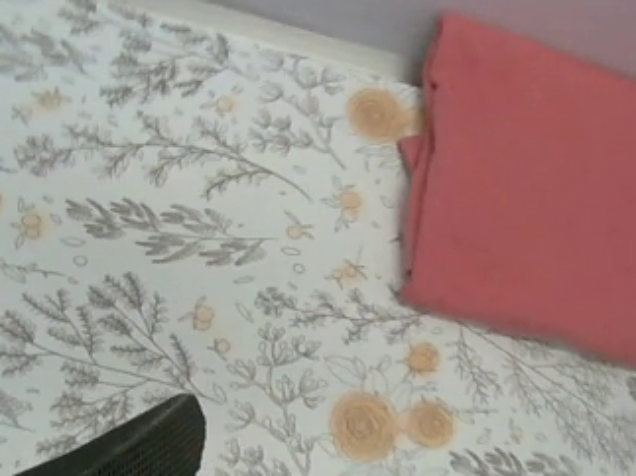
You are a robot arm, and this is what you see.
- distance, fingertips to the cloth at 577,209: 0.382 meters
